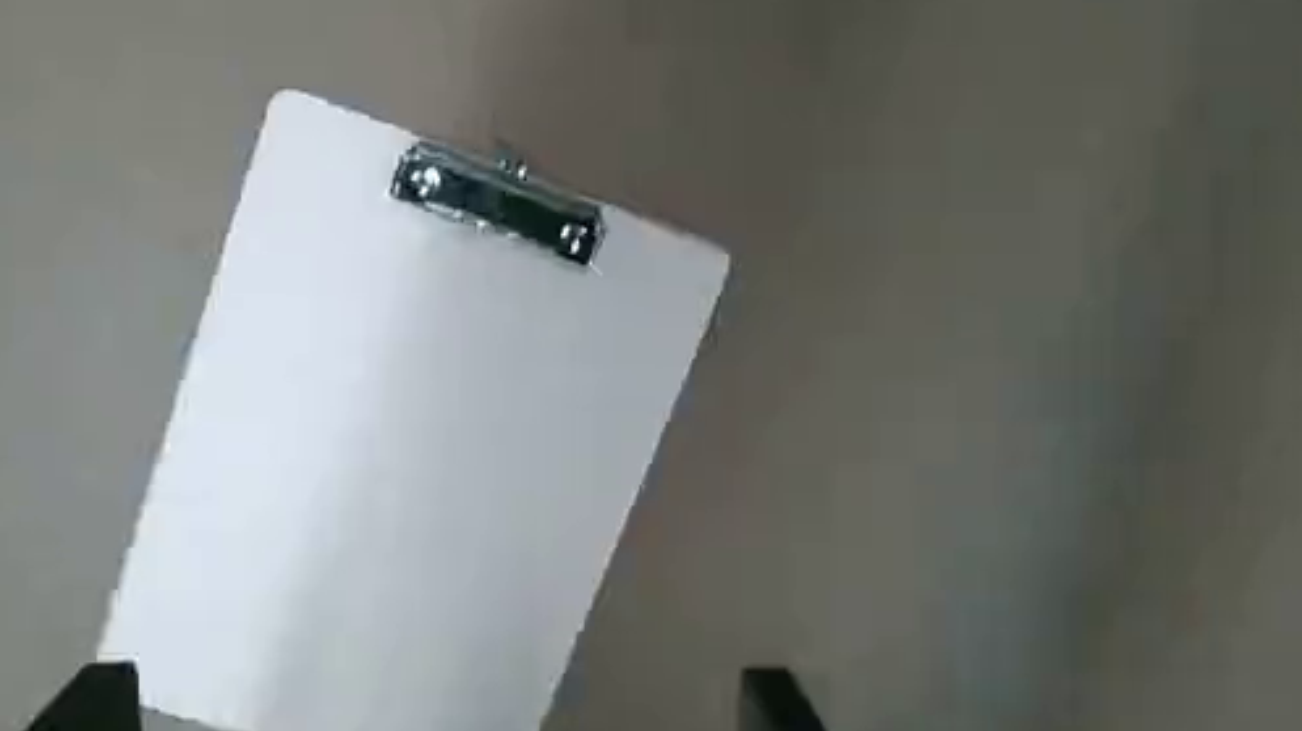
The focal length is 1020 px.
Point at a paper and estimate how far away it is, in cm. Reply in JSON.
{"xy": [407, 472], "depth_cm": 48.8}
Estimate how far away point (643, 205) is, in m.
0.47
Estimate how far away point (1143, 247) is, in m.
0.49
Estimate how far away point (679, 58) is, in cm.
46.0
